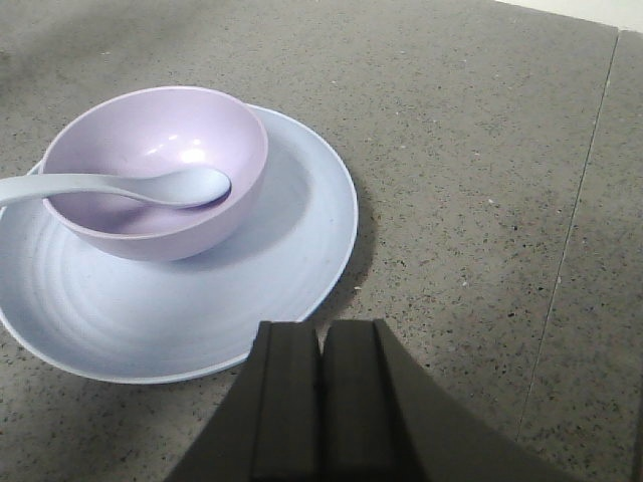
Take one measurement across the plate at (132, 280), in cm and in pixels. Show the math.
True size: about 20.8 cm
Edge pixels: (9, 331), (354, 190)
Size in the image = sqrt((354 - 9)^2 + (331 - 190)^2) = 373 px
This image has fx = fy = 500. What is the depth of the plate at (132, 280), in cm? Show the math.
Distance from the camera = focal length * true size / size in the image = 500 * 20.8 / 373 = 27.9 cm
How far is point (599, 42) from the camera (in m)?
0.500
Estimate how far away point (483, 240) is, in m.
0.335
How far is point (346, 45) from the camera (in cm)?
49.3
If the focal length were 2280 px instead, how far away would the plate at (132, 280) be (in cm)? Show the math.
Distance from the camera = focal length * true size / size in the image = 2280 * 20.8 / 373 = 127.1 cm
